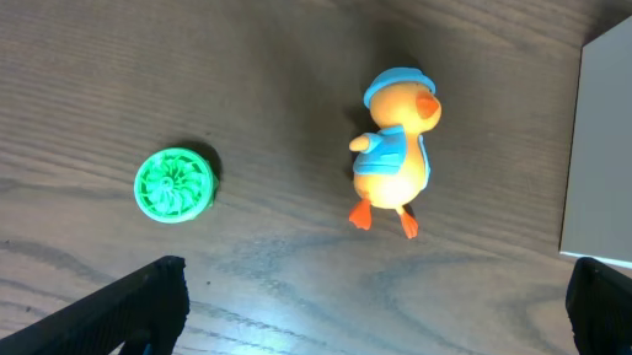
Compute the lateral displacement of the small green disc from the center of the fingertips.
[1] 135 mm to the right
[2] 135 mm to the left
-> 2
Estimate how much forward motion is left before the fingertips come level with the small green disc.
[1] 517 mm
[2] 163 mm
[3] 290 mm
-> 2
